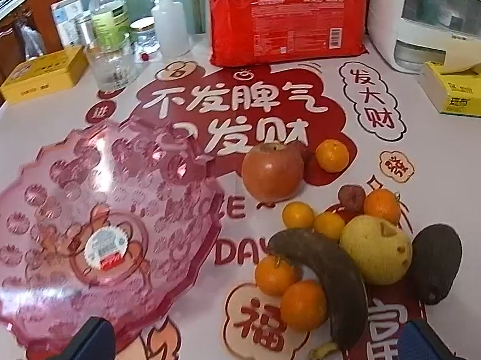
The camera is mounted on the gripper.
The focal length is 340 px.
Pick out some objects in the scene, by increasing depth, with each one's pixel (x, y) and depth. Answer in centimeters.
1. orange tangerine: [303, 305]; 27.9 cm
2. yellow pear: [382, 251]; 28.3 cm
3. dark green avocado: [437, 249]; 28.9 cm
4. orange tangerine: [273, 275]; 30.2 cm
5. orange tangerine: [382, 203]; 33.1 cm
6. orange tangerine: [295, 214]; 34.2 cm
7. red apple: [271, 172]; 34.8 cm
8. orange tangerine: [332, 155]; 38.3 cm
9. small glass jar: [113, 68]; 50.4 cm
10. yellow tissue box: [48, 74]; 51.8 cm
11. small glass jar: [145, 41]; 58.4 cm

